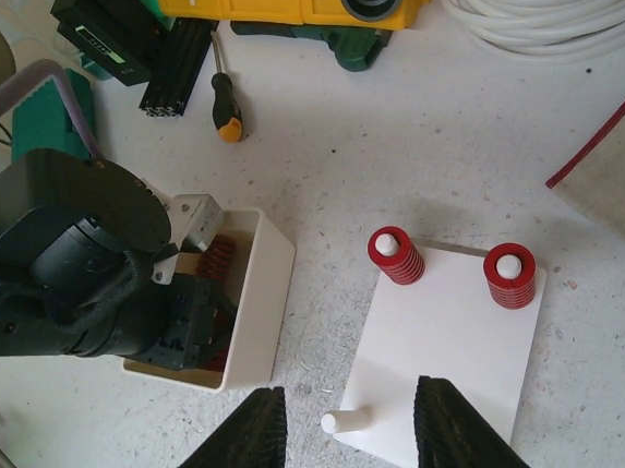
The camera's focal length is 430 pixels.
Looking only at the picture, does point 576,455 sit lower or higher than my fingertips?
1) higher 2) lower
2)
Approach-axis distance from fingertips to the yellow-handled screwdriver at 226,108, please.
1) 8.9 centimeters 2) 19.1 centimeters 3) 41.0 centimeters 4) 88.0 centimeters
3)
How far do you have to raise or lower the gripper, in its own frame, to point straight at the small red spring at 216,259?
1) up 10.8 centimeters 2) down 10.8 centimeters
2)
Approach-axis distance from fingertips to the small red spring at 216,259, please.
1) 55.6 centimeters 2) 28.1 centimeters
2)
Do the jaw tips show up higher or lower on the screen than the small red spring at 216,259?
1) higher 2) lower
2)
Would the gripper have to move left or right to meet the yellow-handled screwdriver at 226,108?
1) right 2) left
2)
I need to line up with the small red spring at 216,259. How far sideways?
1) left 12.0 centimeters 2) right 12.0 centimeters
1)
